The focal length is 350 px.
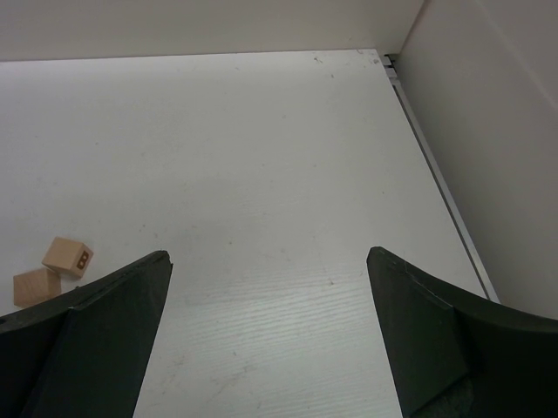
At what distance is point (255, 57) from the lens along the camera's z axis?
0.546m

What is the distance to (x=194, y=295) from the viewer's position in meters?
0.364

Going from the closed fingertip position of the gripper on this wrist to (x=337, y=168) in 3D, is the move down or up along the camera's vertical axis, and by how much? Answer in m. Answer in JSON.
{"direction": "up", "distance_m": 0.077}

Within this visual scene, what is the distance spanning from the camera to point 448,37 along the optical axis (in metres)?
0.488

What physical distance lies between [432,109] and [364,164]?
17.5cm

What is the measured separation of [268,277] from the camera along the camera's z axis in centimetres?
38.2

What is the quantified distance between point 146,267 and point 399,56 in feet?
2.052

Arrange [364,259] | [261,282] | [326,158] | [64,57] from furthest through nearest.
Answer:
[64,57] > [326,158] > [364,259] > [261,282]

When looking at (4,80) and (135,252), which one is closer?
(135,252)

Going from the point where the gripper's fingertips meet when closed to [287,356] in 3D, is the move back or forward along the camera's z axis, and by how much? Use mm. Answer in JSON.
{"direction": "forward", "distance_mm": 196}

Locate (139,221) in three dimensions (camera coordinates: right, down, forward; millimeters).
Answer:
(-163, 12, 398)

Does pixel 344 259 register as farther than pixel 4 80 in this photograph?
No

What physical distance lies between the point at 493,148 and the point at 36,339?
500mm

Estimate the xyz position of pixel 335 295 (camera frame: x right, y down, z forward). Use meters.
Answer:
(0.060, 0.093, 0.379)

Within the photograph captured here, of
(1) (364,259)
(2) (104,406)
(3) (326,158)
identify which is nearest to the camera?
(2) (104,406)

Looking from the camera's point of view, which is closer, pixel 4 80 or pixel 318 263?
pixel 318 263

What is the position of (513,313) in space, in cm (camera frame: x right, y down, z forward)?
(5.3, 2.3, 7.8)

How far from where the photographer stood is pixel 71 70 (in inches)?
19.45

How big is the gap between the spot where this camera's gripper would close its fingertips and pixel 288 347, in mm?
233

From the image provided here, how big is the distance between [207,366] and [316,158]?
284 mm

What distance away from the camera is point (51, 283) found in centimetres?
33.4

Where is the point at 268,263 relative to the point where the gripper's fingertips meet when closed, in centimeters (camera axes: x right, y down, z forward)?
(-0.9, 3.9, 24.0)

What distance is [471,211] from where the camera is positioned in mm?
484

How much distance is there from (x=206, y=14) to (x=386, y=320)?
494 mm

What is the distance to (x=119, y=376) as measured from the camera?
4.03 inches

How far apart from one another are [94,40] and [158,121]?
154mm

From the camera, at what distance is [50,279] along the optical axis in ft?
1.095
